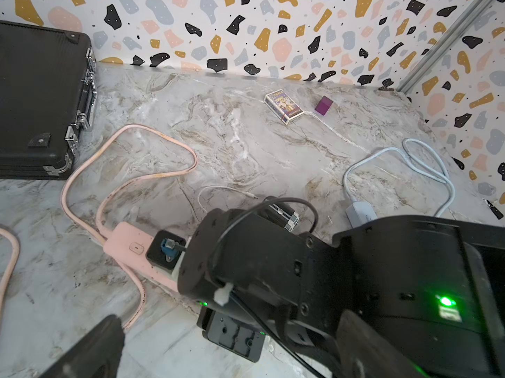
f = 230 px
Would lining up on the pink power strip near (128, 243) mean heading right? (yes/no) No
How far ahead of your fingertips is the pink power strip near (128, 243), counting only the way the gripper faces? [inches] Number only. 4.9
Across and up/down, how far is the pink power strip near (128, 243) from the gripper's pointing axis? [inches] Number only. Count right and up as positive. [-4.0, -2.4]
